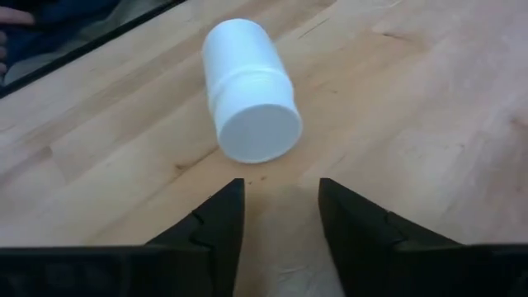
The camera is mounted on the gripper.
### Tell me the distance from the viewpoint to the white bottle.
a. 6.4 cm
b. 10.7 cm
b.

### Do you know how wide the white bottle is?
a. 3.6 cm
b. 2.2 cm
c. 0.8 cm
d. 1.3 cm
a.

